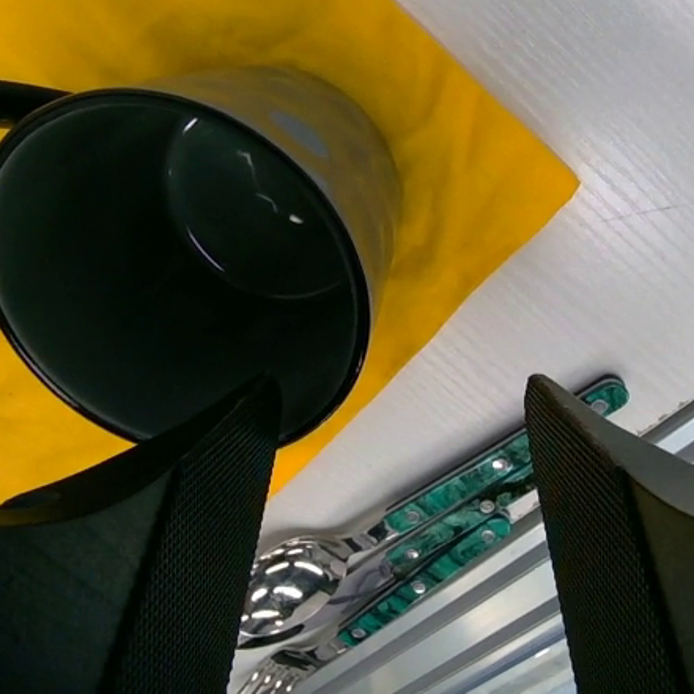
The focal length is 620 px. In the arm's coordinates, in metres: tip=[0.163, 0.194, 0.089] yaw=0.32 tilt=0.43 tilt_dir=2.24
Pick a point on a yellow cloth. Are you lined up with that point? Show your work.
Yellow cloth: pixel (60, 13)
Where the gripper would land: (436, 270)
Gap right in the image ≈ -0.119 m
Gap up in the image ≈ 0.080 m
Image right, in the arm's axes = (cos(yaw), sin(yaw)) = (cos(0.32), sin(0.32)) = (0.949, 0.315)
Image up, in the arm's axes = (-sin(yaw), cos(yaw)) = (-0.315, 0.949)
Move = gap right × image right + gap up × image up = -0.119 × (0.949, 0.315) + 0.080 × (-0.315, 0.949) = (-0.138, 0.038) m
Goal = tip + move = (0.163, 0.194) + (-0.138, 0.038) = (0.025, 0.232) m
Length of the move = √((-0.138)² + 0.038²) = 0.143 m
Lined up (within 0.02 m)? 0.143 ≥ 0.02, so no
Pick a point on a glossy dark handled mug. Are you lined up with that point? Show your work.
Glossy dark handled mug: pixel (183, 236)
Where the gripper would land: (436, 270)
Gap right in the image ≈ -0.084 m
Gap up in the image ≈ 0.014 m
Image right, in the arm's axes = (cos(yaw), sin(yaw)) = (cos(0.32), sin(0.32)) = (0.949, 0.315)
Image up, in the arm's axes = (-sin(yaw), cos(yaw)) = (-0.315, 0.949)
Move = gap right × image right + gap up × image up = -0.084 × (0.949, 0.315) + 0.014 × (-0.315, 0.949) = (-0.084, -0.013) m
Goal = tip + move = (0.163, 0.194) + (-0.084, -0.013) = (0.079, 0.181) m
Length of the move = √((-0.084)² + (-0.013)²) = 0.085 m
Lined up (within 0.02 m)? 0.085 ≥ 0.02, so no
